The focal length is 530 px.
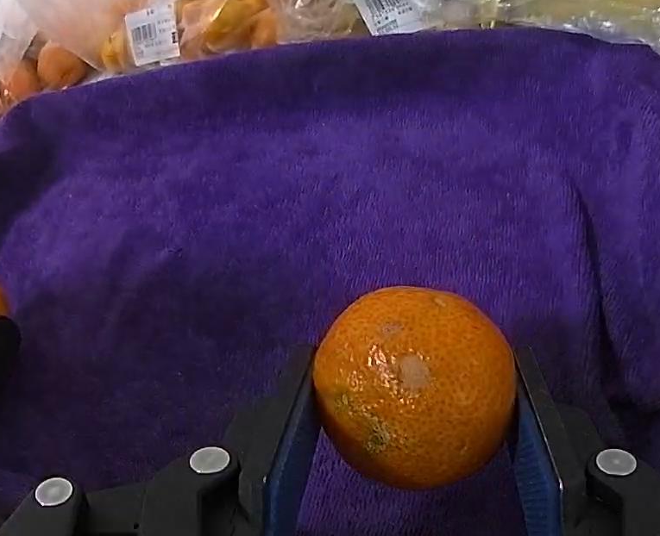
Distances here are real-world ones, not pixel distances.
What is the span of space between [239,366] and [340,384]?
2.91 inches

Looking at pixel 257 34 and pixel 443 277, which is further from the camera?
pixel 257 34

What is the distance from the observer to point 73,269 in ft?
0.723

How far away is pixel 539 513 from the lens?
0.243 ft

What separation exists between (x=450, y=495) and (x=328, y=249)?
9.5cm

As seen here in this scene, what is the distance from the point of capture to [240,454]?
83 mm

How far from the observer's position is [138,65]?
32.5cm

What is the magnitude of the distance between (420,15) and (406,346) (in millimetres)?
183

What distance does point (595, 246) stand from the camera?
15.1 centimetres

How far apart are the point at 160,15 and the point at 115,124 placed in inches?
3.49

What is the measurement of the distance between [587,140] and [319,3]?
14.1 cm

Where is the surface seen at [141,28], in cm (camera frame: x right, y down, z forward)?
(-12.9, -15.3, 30.9)

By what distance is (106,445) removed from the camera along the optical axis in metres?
0.162

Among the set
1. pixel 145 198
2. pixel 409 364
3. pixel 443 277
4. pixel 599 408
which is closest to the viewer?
pixel 409 364

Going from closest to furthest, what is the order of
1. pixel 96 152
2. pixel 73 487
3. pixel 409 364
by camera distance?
pixel 73 487
pixel 409 364
pixel 96 152

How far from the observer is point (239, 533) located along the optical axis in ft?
0.229

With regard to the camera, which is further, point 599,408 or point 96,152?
point 96,152

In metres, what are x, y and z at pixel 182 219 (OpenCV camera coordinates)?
(-0.063, -0.020, 0.220)

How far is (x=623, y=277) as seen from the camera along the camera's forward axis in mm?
133

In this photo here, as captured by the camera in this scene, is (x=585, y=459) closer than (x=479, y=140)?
Yes

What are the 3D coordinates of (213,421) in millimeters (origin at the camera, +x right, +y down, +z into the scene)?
(-37, 48, 158)

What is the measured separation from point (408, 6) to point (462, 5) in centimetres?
3.7

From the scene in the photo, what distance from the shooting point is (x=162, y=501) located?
7.1 centimetres
